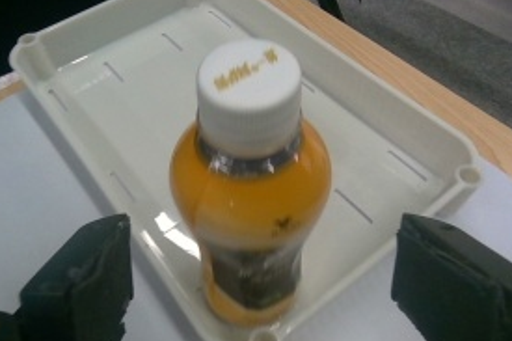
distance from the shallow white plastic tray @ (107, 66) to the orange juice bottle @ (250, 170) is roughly 29.3 cm
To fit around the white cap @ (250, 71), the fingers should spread 3.0 cm.
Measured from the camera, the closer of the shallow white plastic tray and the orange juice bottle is the orange juice bottle.
